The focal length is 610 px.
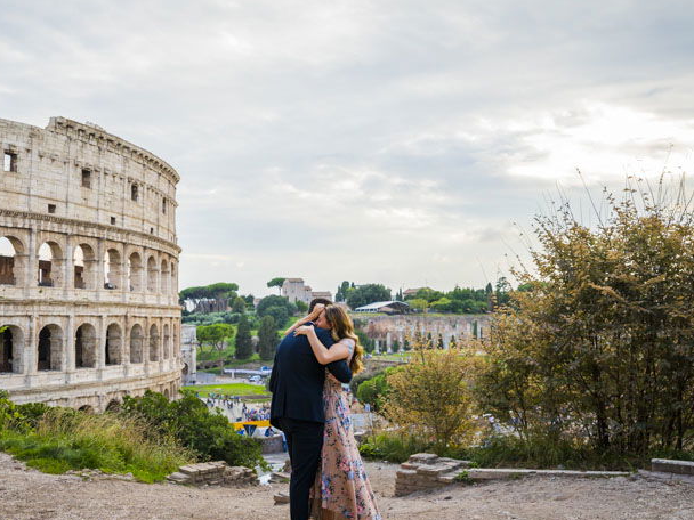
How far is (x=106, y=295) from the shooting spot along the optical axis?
26.5 meters

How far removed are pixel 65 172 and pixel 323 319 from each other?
2367 cm

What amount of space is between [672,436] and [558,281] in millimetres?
2621

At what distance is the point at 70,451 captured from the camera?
28.3ft

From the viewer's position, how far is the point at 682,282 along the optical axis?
8.73 meters

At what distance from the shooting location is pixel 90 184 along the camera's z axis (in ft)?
86.0

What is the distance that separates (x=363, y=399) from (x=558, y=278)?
43047mm

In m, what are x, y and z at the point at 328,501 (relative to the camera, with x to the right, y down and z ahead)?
(-0.14, 1.76, 4.41)

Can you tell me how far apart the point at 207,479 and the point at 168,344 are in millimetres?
22867

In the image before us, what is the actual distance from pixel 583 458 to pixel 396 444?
580 cm

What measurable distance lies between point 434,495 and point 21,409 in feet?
27.4

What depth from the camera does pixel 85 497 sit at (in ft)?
21.8

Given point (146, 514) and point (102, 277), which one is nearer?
point (146, 514)

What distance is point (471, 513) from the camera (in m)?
6.30

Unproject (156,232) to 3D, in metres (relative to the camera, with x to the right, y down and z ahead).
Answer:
(-9.72, -1.42, 30.97)

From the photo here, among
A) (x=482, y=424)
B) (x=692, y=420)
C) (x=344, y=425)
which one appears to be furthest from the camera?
(x=482, y=424)

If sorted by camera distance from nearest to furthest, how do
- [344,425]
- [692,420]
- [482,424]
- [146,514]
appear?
[344,425]
[146,514]
[692,420]
[482,424]

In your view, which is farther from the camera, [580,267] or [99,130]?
[99,130]

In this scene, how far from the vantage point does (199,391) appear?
6151cm

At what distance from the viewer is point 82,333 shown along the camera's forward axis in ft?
87.6

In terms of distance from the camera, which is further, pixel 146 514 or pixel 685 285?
pixel 685 285

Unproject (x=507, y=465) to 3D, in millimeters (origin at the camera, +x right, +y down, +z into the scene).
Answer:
(2392, 3088, 9211)

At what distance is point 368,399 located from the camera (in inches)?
1979
